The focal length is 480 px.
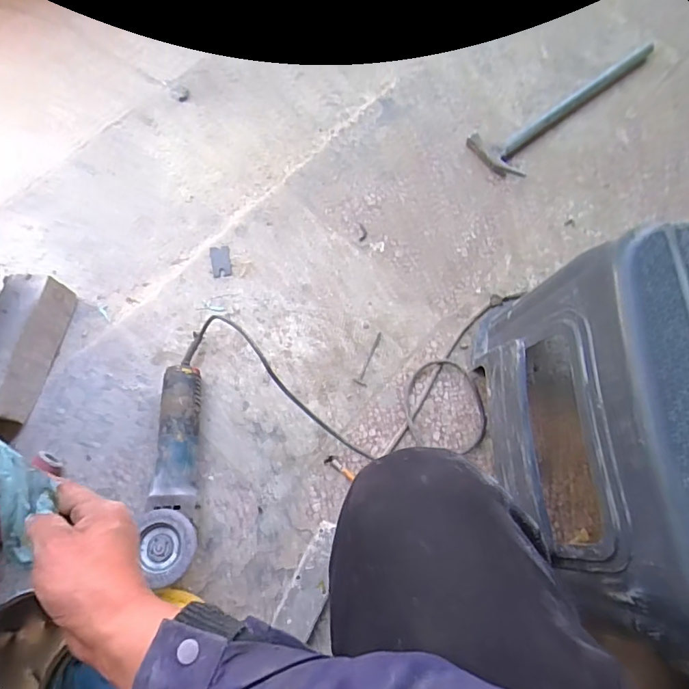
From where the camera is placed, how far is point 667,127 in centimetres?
96.8

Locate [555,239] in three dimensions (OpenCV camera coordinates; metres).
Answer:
(0.380, -0.189, 0.859)

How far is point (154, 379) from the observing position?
2.450 ft

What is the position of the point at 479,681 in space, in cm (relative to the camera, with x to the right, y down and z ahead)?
(8.2, 20.5, 28.9)

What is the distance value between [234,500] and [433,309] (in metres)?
0.435

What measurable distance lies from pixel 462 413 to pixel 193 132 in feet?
2.338

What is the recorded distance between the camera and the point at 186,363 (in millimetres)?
728

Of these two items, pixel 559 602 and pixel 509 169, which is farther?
pixel 509 169

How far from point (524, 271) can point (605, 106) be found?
423mm

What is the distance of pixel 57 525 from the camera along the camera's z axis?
1.209ft

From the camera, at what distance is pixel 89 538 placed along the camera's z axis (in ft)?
1.197

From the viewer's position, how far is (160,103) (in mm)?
914

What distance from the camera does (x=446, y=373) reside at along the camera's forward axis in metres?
0.767

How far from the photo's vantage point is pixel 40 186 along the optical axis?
0.863m

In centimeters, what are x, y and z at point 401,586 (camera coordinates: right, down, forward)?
(4.0, 16.9, 33.3)

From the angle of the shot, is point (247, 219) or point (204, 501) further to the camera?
point (247, 219)

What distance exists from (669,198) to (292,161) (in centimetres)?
71.6

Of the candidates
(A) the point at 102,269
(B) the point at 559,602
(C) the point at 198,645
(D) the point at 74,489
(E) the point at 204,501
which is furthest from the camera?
(A) the point at 102,269

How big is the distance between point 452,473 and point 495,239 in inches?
23.30

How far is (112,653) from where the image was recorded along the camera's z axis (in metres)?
0.329

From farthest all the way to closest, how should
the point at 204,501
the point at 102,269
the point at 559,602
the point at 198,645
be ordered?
the point at 102,269 > the point at 204,501 > the point at 559,602 > the point at 198,645

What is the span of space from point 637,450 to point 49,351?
78.8 cm

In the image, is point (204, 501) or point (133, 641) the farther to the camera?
point (204, 501)
